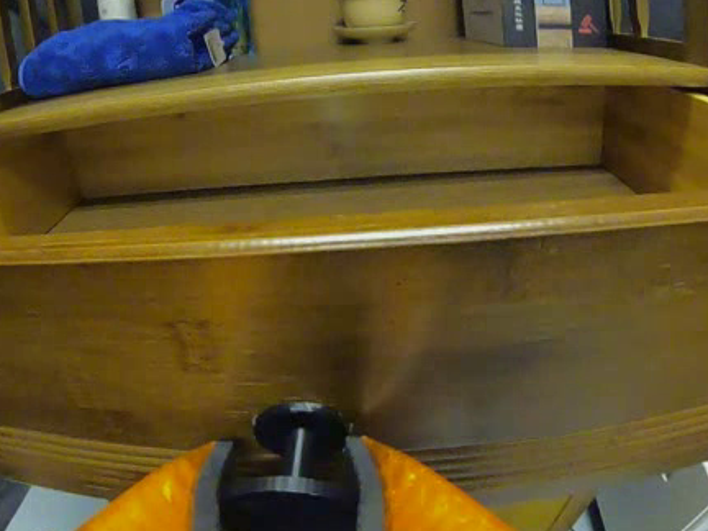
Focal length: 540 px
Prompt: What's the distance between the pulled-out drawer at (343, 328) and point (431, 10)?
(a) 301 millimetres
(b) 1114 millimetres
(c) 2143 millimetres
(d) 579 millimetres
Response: d

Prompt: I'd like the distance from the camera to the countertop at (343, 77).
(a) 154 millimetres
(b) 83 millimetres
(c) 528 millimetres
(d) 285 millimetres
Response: d

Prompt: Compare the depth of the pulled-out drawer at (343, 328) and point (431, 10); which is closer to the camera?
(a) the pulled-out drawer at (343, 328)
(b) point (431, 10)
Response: a

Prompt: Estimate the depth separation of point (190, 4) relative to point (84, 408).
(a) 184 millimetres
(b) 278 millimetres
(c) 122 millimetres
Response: b

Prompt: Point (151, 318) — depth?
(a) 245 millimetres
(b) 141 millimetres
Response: b

